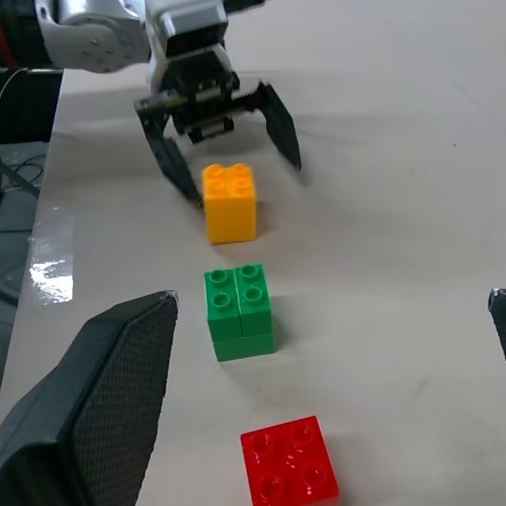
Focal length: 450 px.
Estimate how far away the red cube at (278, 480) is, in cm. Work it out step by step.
Physical size: about 3.1 cm
Opposite edges: (249, 488), (332, 466)
Apparent size = sqrt((332 - 249)^2 + (488 - 466)^2) = 86 px
Depth = focal length * physical size / apparent size = 450 * 3.1 / 86 = 16.2 cm
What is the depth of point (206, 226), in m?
0.306
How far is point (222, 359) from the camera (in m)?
0.232
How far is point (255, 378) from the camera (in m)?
0.227
